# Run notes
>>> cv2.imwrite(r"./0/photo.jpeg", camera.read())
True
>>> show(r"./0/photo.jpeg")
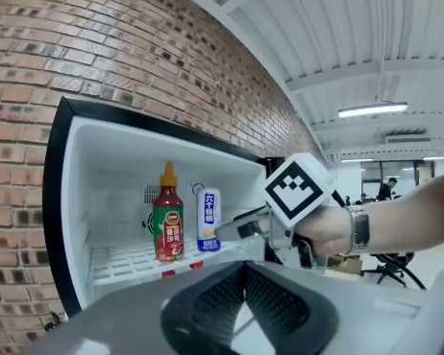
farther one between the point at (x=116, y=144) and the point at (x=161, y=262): point at (x=161, y=262)
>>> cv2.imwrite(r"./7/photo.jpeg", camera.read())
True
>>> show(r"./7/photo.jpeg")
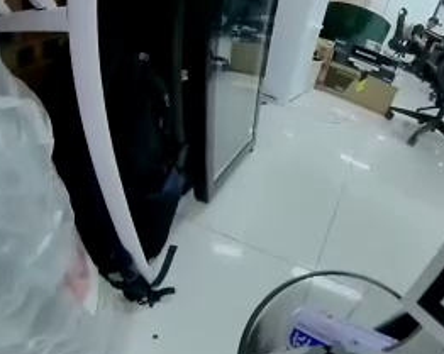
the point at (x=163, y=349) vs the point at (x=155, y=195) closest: point at (x=163, y=349)
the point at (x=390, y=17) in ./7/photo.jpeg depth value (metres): 3.97
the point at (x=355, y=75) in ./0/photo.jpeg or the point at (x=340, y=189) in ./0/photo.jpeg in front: point at (x=355, y=75) in ./0/photo.jpeg
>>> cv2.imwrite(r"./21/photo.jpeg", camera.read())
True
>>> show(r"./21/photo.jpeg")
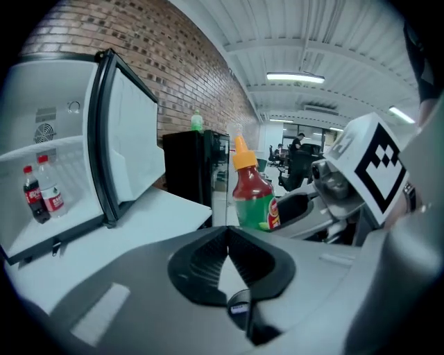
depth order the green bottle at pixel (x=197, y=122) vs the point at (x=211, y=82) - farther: point at (x=211, y=82)
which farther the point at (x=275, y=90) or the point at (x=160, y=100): point at (x=275, y=90)
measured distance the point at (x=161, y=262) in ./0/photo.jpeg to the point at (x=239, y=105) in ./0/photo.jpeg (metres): 1.01
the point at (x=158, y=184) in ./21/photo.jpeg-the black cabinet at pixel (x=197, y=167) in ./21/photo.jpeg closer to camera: black cabinet at pixel (x=197, y=167) in ./21/photo.jpeg
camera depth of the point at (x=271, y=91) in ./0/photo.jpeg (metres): 1.38
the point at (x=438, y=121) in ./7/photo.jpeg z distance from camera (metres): 1.24
